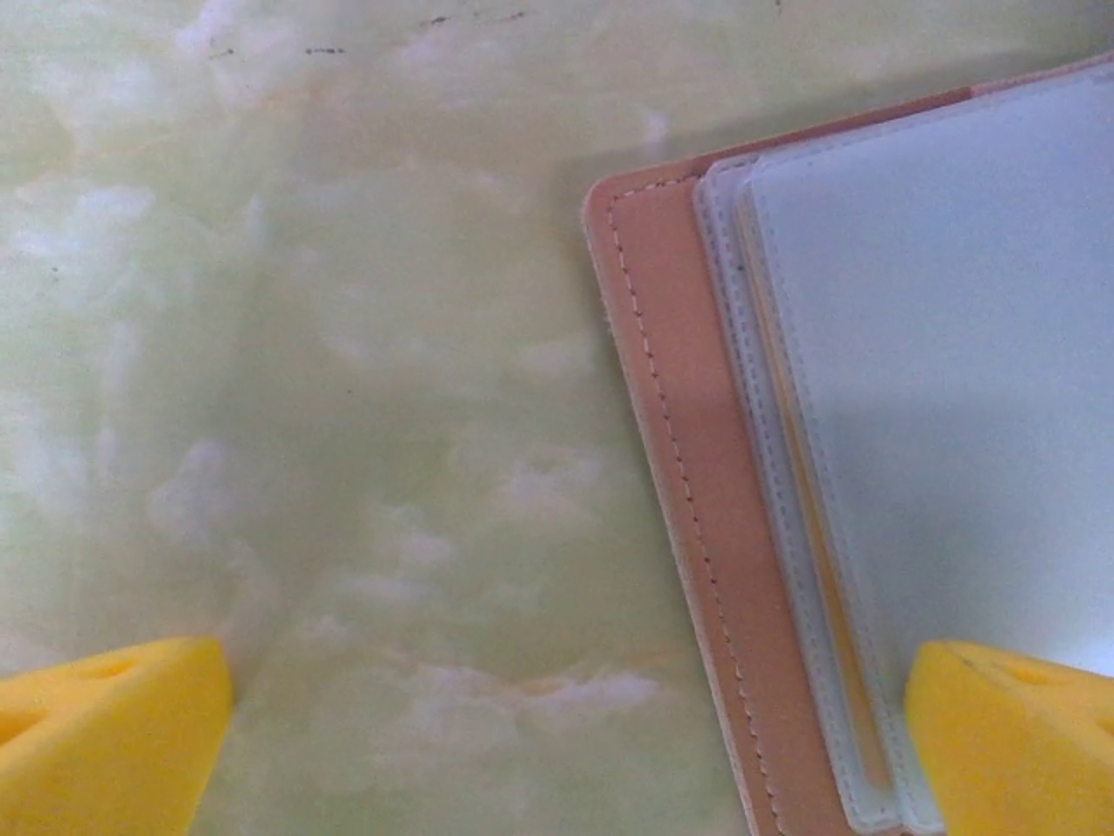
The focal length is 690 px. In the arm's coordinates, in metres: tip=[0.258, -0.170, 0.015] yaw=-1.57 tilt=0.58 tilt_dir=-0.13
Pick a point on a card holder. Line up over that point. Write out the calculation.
Card holder: at (911, 269)
Going straight down, the gripper lands at: (563, 625)
Error right in the picture ~ 0.045 m
Error up in the picture ~ 0.050 m
Picture right, in the arm's axes = (cos(yaw), sin(yaw)) = (cos(-1.57), sin(-1.57)) = (0.001, -1.000)
Picture up, in the arm's axes = (-sin(yaw), cos(yaw)) = (1.000, 0.001)
Move = error right * picture right + error up * picture up = 0.045 * (0.001, -1.000) + 0.050 * (1.000, 0.001) = (0.050, -0.045) m
Goal = tip + move = (0.258, -0.170) + (0.050, -0.045) = (0.308, -0.215) m
Length of the move = sqrt(0.050**2 + (-0.045)**2) = 0.067 m
Already lined up (within 0.02 m)? 0.067 >= 0.02, so no
